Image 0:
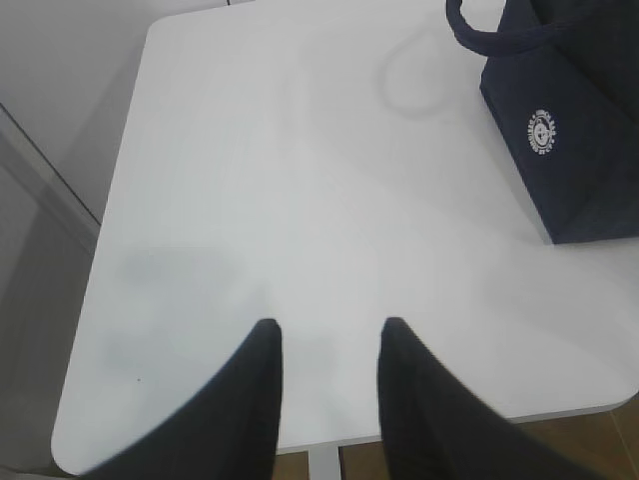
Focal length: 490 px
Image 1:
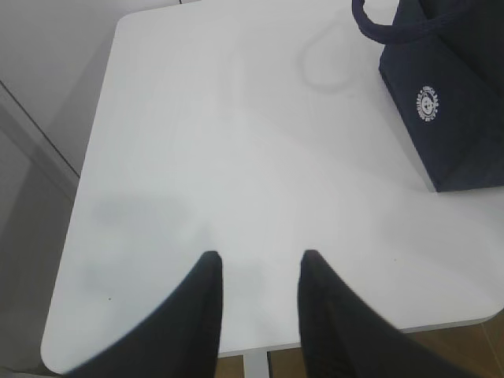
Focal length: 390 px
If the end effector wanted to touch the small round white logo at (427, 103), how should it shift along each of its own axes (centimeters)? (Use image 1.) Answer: right: 16.9 centimeters; up: 0.4 centimeters; forward: 29.0 centimeters
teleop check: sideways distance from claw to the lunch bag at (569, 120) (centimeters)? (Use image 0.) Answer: right: 17.2 centimeters
